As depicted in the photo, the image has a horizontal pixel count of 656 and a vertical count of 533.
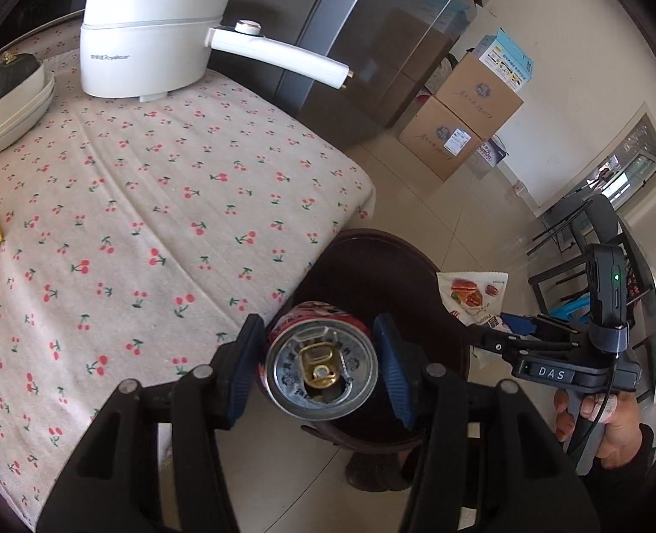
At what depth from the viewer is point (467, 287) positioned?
230mm

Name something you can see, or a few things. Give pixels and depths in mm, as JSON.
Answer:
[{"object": "can", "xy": [321, 371], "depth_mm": 102}]

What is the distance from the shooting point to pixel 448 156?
109.1 centimetres

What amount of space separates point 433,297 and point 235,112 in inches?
14.83

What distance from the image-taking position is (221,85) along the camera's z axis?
0.319 metres

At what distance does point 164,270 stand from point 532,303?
63.08 inches

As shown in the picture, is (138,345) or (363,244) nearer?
(138,345)

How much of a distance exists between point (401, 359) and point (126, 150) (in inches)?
11.79

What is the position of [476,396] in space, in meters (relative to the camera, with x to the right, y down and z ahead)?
(0.050, 0.044, 0.071)

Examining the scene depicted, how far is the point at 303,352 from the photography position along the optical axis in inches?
4.09

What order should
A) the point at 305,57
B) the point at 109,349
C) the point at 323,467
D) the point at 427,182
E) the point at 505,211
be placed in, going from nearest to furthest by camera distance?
the point at 109,349, the point at 305,57, the point at 323,467, the point at 427,182, the point at 505,211

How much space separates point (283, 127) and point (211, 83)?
0.162m

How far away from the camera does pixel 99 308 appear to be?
126 mm

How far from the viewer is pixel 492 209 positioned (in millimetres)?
1389

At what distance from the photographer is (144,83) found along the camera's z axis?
0.686 ft

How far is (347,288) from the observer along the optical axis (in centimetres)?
42.0

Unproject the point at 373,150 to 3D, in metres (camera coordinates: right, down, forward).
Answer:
(0.187, -0.467, 0.985)

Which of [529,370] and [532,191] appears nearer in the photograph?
[529,370]
